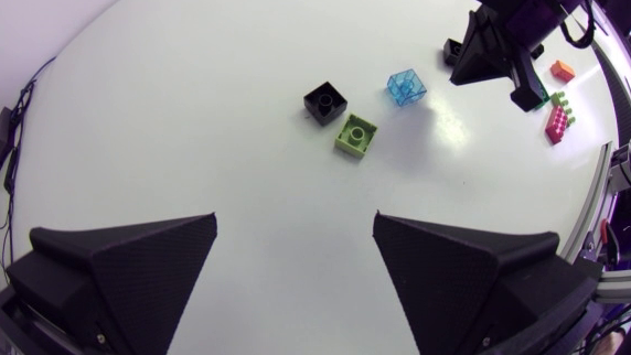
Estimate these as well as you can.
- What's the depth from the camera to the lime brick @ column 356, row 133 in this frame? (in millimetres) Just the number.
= 243
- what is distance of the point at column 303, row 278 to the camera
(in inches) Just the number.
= 8.9
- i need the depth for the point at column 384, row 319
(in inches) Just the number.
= 8.5
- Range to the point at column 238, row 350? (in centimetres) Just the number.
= 20.8
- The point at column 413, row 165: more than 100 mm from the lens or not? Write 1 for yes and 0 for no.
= 1
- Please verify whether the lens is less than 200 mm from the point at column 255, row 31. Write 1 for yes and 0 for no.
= 0
